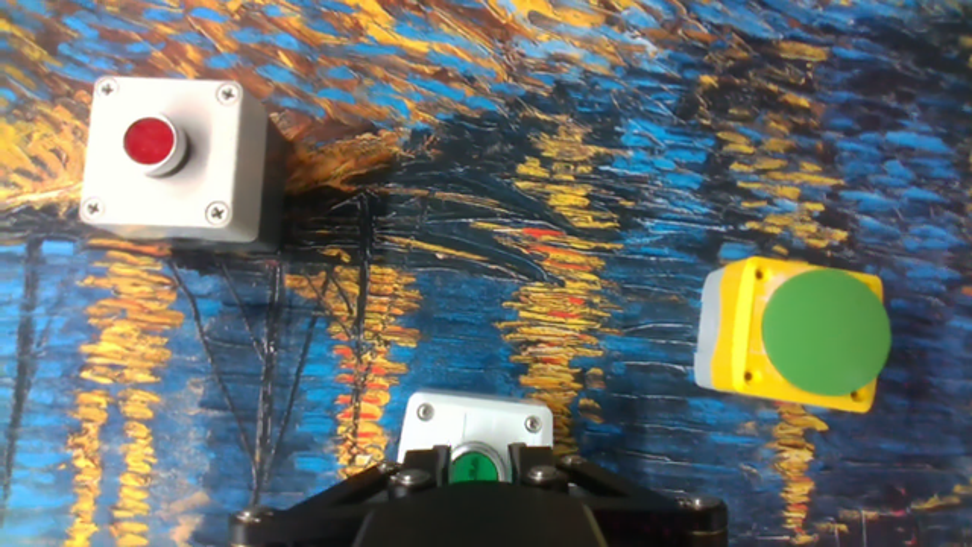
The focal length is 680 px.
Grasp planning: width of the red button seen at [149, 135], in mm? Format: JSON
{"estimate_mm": 22}
